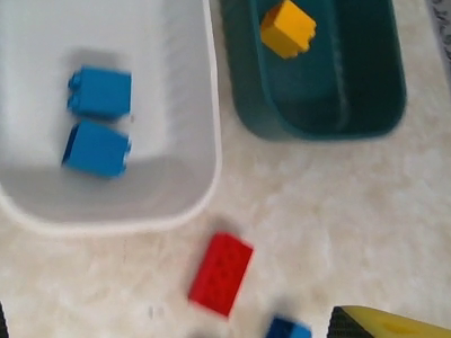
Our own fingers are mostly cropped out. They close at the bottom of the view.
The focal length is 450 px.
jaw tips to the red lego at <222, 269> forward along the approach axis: 8.6 inches
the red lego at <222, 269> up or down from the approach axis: down
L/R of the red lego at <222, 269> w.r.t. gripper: right
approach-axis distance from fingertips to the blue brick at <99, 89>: 9.8 inches
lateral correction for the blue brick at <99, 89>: left
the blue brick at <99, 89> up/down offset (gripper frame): down by 0.9 inches
